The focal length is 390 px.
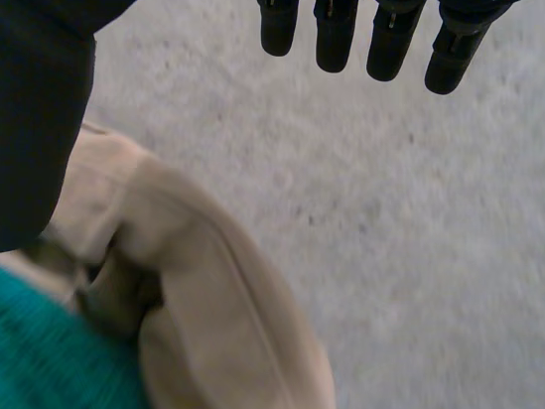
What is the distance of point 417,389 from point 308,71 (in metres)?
0.49

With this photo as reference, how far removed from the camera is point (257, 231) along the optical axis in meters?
0.56

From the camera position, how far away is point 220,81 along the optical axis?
0.53 meters

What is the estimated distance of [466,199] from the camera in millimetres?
560

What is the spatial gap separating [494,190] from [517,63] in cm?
17.5

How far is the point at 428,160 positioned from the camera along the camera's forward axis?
0.55m

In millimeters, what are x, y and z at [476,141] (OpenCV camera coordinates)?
(284, -88, 552)

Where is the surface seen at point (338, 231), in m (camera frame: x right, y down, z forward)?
(0.093, 0.039, 0.558)

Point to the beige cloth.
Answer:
(204, 316)

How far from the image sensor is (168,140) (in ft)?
1.76

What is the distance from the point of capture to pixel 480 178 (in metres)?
0.56

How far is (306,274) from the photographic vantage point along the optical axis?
56.3cm

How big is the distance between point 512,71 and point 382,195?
24.2cm

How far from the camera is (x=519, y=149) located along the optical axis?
555 mm

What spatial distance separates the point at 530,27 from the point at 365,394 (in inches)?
22.33
